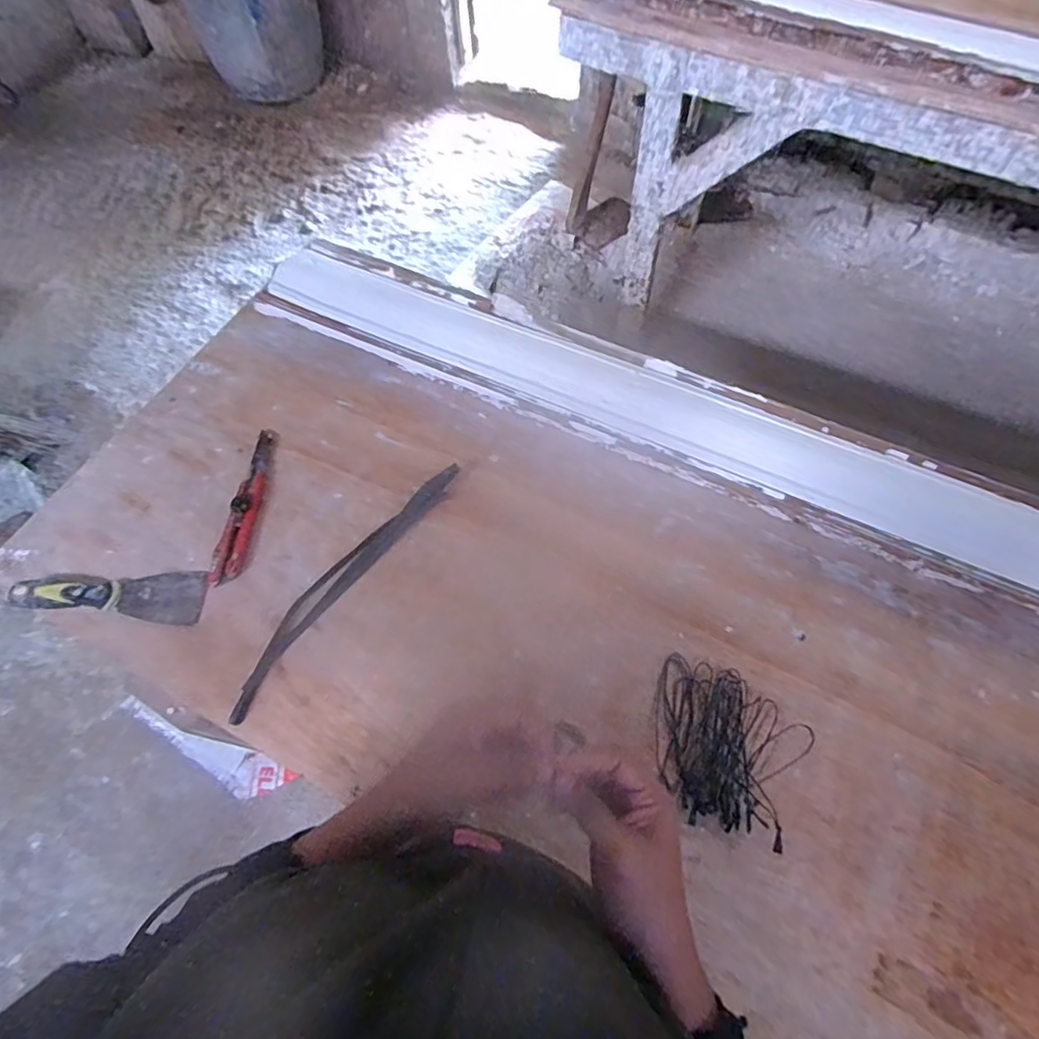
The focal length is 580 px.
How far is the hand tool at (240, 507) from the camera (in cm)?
65.1
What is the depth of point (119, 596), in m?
0.589
